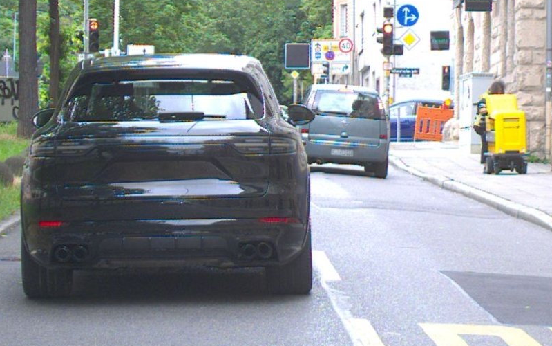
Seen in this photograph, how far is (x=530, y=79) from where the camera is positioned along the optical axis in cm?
5079

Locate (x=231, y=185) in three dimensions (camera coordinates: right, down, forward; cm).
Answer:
(-29, 8, 1510)

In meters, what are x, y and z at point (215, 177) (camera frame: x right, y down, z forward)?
(-0.39, 0.03, 15.17)

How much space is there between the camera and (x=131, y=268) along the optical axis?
603 inches

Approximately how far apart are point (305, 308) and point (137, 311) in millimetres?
1106

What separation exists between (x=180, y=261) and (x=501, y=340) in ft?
7.64

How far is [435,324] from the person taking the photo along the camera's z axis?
48.5 feet

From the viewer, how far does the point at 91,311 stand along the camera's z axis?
51.3 ft

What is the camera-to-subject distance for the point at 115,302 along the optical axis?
53.0 feet

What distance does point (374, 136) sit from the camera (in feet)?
136

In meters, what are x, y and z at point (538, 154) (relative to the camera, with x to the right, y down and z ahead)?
(4.76, -0.33, 42.94)

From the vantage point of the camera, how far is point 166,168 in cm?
1509

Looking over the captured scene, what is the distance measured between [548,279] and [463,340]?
16.8 ft

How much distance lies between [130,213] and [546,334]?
273 centimetres

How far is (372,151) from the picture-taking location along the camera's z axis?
136ft

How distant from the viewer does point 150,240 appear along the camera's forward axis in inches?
596
